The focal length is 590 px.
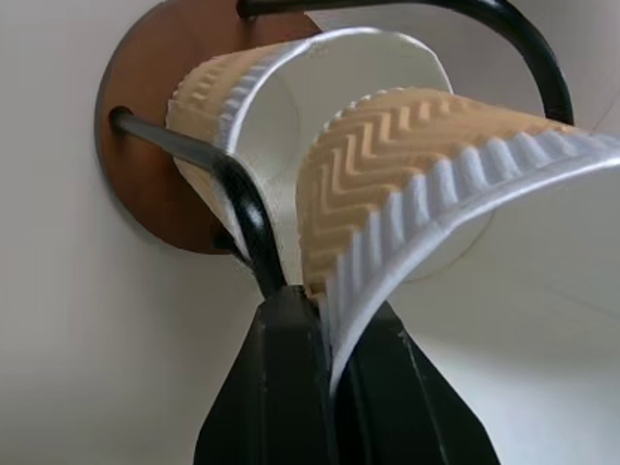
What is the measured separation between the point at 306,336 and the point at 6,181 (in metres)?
0.169

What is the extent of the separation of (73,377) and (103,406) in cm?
2.0

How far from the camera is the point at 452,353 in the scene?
139 millimetres

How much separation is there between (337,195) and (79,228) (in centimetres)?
15.0

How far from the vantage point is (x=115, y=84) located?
0.203 meters

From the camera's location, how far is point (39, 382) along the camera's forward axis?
226mm

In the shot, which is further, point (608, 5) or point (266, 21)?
point (608, 5)

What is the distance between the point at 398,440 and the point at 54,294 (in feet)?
0.625

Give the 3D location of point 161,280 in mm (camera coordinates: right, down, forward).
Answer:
(-62, 20, 242)

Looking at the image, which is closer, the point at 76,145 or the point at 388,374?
the point at 388,374

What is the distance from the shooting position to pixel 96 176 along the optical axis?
21.5 cm

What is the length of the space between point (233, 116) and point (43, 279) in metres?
0.121

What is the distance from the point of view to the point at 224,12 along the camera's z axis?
0.218 meters

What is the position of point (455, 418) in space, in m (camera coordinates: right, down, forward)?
(0.016, 0.020, 0.066)

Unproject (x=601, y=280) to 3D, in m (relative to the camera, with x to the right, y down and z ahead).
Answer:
(0.057, 0.010, 0.122)

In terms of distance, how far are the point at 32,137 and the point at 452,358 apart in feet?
0.517

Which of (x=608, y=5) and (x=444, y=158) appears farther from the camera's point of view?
(x=608, y=5)

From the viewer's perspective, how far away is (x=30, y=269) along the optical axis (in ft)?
0.695

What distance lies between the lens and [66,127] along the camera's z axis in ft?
0.672

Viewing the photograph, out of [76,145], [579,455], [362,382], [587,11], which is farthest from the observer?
[587,11]

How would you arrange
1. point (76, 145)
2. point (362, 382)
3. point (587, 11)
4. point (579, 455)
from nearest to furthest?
point (362, 382) < point (579, 455) < point (76, 145) < point (587, 11)

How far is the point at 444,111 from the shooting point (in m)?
0.111

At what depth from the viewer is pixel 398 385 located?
68 mm
